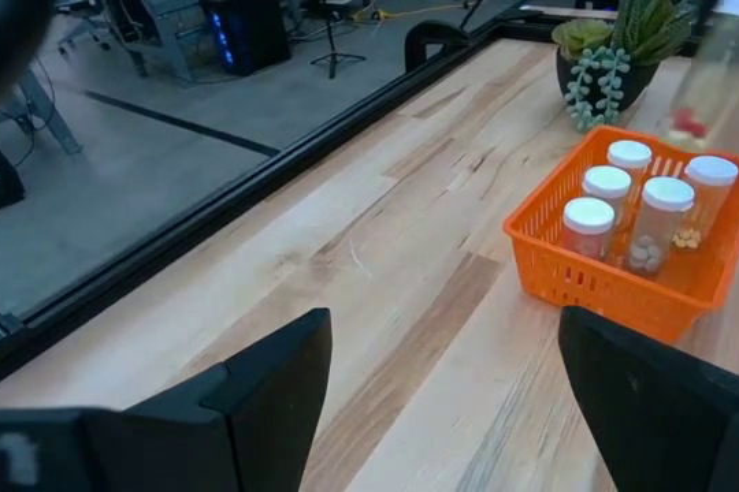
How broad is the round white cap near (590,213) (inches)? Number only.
1.1
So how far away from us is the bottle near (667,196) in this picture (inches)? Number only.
9.9
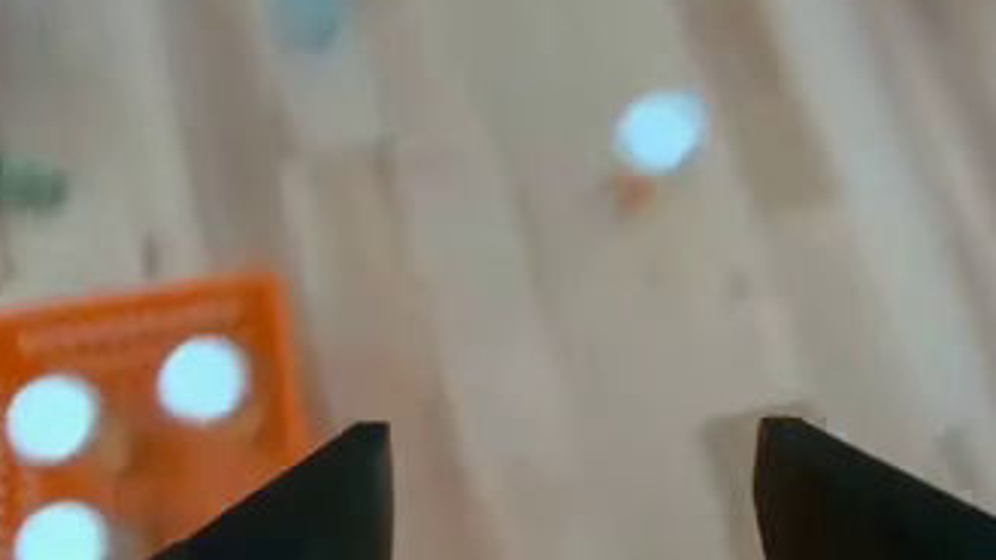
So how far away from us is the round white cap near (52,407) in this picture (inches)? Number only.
12.0
